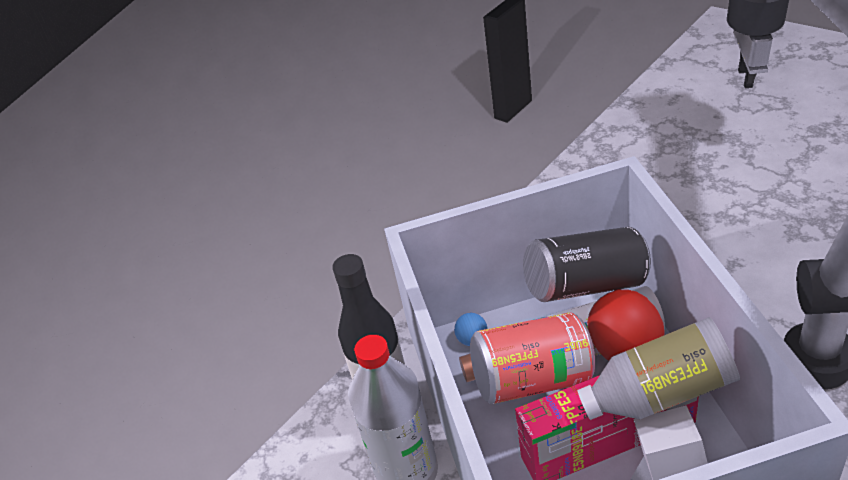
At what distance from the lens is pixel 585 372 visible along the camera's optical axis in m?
0.83

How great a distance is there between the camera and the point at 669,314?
3.165 ft

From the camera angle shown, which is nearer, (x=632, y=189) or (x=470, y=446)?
(x=470, y=446)

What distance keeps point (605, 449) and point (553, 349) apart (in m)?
0.13

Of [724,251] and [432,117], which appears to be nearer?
[724,251]

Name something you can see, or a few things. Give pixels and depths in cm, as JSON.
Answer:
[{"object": "bottle", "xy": [662, 373], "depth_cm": 75.8}, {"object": "block", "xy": [670, 442], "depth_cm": 76.9}]

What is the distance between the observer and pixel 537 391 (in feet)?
2.73

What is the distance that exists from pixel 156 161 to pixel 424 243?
188.6cm

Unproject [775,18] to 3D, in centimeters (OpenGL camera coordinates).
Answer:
(44.0, 27.7, -105.1)

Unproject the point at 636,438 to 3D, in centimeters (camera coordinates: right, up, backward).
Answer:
(21.9, -20.5, -86.6)

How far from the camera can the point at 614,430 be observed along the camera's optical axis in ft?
2.76

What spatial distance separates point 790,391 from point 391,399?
0.35 meters

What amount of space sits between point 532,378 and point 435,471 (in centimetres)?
15.9

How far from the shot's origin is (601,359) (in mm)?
967

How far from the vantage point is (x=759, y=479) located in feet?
2.23

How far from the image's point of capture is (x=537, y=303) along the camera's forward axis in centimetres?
104.6

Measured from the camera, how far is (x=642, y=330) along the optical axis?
2.804 feet

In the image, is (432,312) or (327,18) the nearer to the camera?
(432,312)
